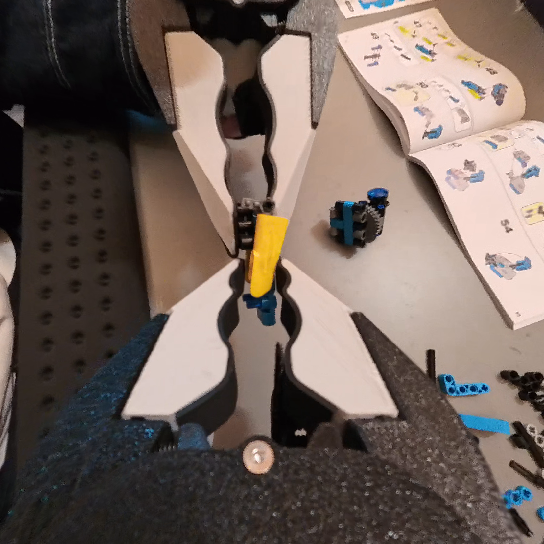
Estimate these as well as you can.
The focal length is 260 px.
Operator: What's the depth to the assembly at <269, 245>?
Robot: 4.9 inches.
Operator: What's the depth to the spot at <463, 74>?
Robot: 11.6 inches.
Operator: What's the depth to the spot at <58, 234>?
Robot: 8.9 inches.
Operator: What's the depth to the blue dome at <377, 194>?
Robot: 8.7 inches.
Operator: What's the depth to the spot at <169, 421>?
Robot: 2.3 inches.
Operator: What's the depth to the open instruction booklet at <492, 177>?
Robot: 10.2 inches.
